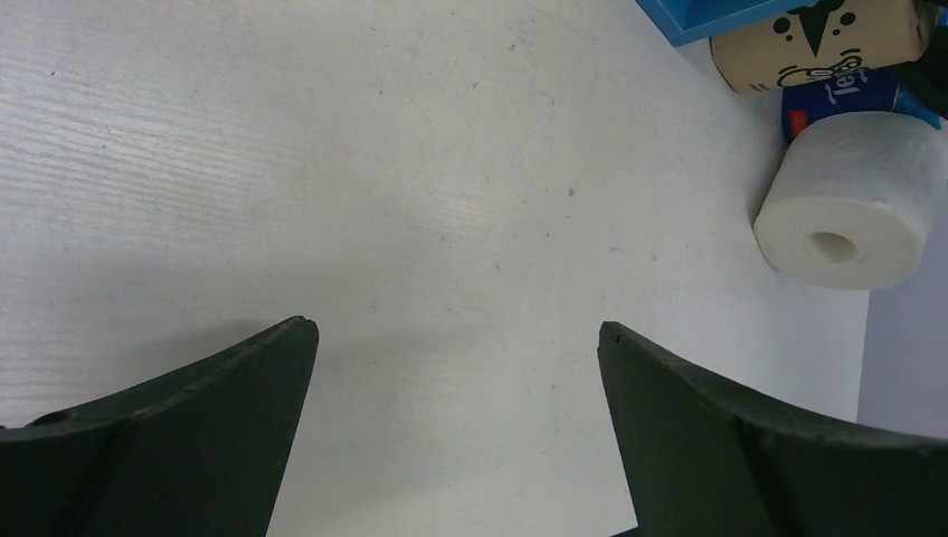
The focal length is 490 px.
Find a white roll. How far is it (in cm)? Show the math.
Location: (847, 215)
Endpoints: (822, 286), (883, 112)
Size in pixels = sqrt((883 - 822)**2 + (286 - 112)**2) = 184 px
Physical size ~ 14.4 cm
Distance from the camera = focal length * physical size / size in pixels = 490 * 14.4 / 184 = 38.3 cm
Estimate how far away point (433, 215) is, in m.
0.231
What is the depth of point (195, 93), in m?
0.170
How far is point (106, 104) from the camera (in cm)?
15.6
